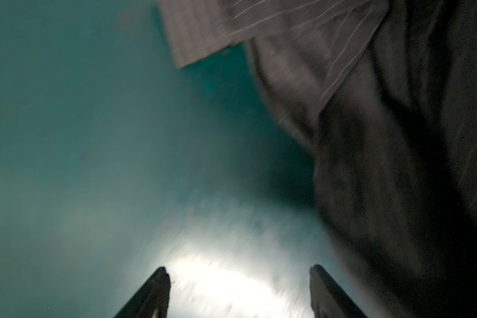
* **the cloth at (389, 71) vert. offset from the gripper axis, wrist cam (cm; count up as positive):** 7
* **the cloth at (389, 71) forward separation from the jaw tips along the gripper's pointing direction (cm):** 10
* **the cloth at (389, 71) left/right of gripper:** right
